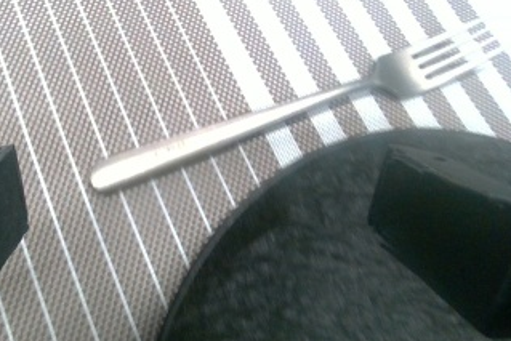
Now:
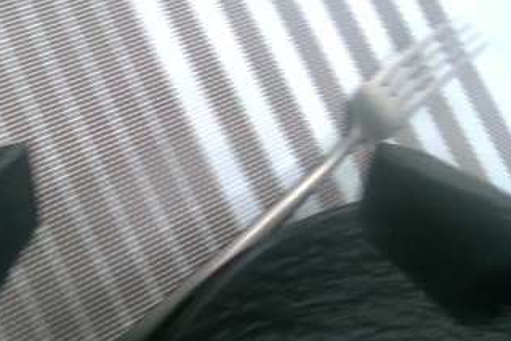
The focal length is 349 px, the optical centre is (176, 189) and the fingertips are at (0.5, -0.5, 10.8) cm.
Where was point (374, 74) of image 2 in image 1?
[401, 48]
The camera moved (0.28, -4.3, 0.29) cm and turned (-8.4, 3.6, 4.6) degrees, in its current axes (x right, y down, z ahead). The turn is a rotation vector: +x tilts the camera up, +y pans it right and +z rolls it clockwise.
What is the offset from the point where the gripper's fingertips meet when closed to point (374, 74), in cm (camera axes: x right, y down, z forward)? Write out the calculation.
Match in image 1: (401, 48)
Lens distortion: small
With the camera's turn undone = (401, 48) rotated by (8.4, -3.6, -4.6) degrees = (372, -27)
Shift in y = -27 - 74 = -101 px
Pixels from centre = -27 - 189 = -216 px
Depth = (focal length × move down - pixels from centre × move ahead) / shift = (349 × (-4.3) - (-216) × 0.29) / (-101) = (-1500.7 - (-62.64)) / (-101) = -1438.06 / (-101) = 14.2 cm
Right of the camera = (x - centre x) × depth / focal length = (374 - 176) × 14.2 / 349 = 8.1 cm
Down from the camera = (y - centre y) × depth / focal length = (74 - 189) × 14.2 / 349 = -4.7 cm
Offset = (right, down, depth) - fingertips = (8.1, -4.7, 14.2) - (0.5, -0.5, 10.8) = (7.6, -4.2, 3.4) cm
Would the fingertips close on that exact spot? no
